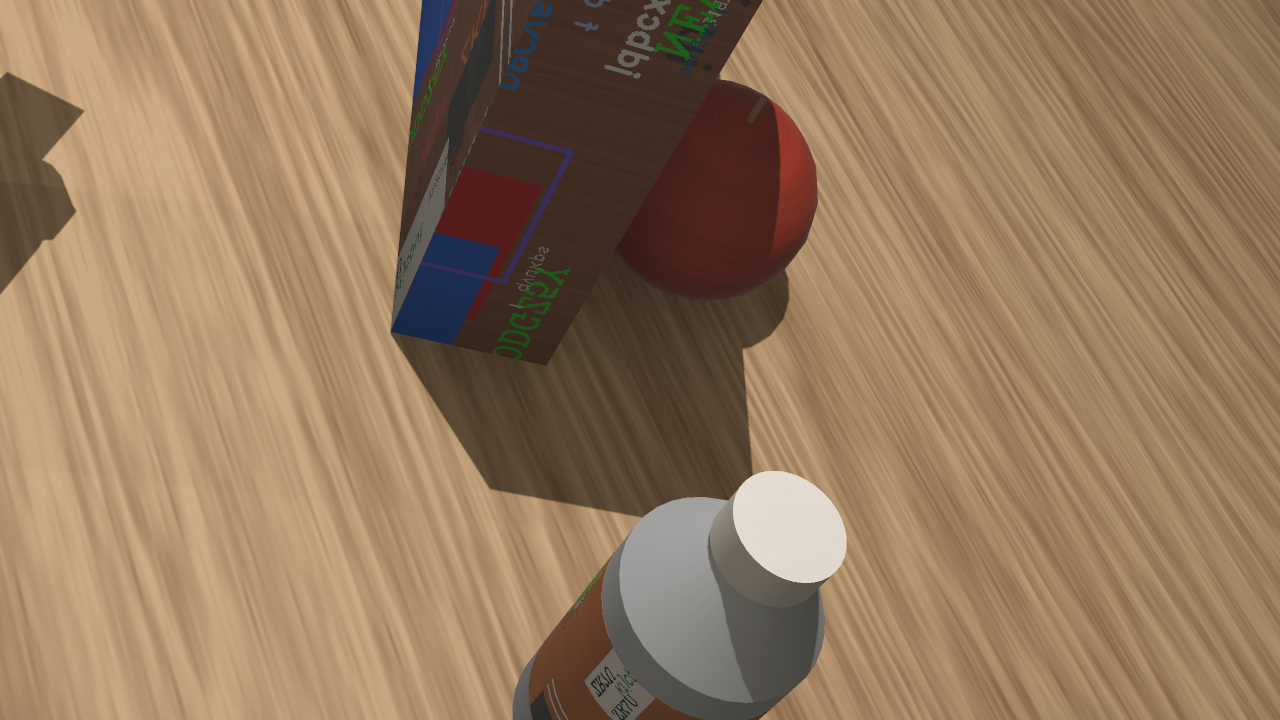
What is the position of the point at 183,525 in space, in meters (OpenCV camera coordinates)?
(-0.131, 0.047, 0.427)

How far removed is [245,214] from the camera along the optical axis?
49.9 centimetres

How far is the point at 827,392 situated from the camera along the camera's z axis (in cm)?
55.6

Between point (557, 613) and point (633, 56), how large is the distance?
17.1 centimetres

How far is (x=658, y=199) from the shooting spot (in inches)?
19.75

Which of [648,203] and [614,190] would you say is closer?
[614,190]

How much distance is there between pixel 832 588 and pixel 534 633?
0.364 ft

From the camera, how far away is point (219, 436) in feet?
1.468

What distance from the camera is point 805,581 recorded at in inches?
13.55

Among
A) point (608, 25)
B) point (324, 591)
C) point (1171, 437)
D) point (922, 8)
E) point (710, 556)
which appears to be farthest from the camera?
point (922, 8)

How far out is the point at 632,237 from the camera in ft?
1.685

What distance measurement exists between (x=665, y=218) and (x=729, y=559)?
0.593 ft

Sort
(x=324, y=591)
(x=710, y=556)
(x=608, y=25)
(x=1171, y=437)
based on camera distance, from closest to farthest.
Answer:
(x=710, y=556)
(x=608, y=25)
(x=324, y=591)
(x=1171, y=437)

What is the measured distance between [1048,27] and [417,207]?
0.410 meters

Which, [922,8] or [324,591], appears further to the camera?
[922,8]

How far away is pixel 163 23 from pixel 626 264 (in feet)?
0.614

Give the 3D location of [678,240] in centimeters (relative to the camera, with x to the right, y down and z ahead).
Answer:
(1.3, -4.0, 50.4)

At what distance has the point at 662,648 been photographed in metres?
0.360

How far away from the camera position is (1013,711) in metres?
0.503

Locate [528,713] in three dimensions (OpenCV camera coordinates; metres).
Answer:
(-0.031, 0.100, 0.420)

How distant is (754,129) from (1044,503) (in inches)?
7.29

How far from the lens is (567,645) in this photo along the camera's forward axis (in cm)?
39.8
